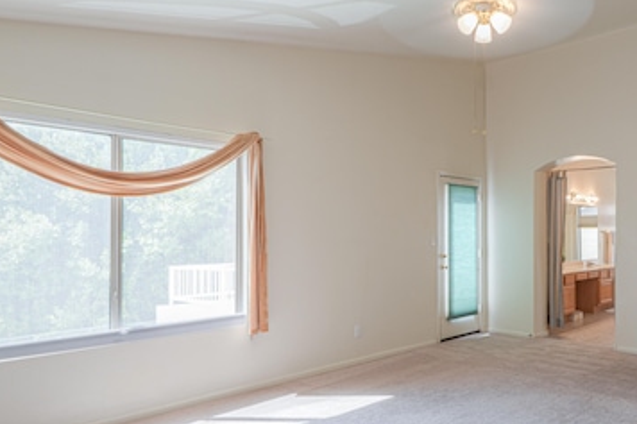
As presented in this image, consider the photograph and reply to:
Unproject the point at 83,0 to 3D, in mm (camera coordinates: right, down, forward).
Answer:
(-1417, -1303, 3588)

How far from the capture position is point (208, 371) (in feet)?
14.6

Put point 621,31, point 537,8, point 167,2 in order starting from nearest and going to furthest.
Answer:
point 167,2, point 537,8, point 621,31

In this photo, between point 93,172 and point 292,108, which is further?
point 292,108

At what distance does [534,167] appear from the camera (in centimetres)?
624

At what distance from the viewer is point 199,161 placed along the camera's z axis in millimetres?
4441

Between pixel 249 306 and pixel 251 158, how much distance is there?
131 cm

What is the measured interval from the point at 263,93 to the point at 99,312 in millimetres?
2281

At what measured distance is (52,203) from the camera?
12.9ft

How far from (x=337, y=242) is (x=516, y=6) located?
111 inches

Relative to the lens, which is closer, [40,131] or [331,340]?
[40,131]

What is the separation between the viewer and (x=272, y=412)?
402 cm

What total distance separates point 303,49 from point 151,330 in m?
2.90

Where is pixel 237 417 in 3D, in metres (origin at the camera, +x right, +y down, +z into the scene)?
(-0.59, 1.56, 3.95)

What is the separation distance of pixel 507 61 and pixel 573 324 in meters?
3.93

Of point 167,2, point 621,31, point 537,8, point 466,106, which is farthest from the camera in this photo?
point 466,106

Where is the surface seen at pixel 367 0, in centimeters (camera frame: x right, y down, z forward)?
(41, -163, 404)

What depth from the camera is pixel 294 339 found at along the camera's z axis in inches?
196

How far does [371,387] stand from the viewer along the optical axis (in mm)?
4541

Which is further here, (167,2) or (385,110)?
(385,110)

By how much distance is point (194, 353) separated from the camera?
173 inches

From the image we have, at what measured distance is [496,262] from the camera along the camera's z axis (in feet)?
21.9

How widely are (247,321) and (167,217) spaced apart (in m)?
1.11
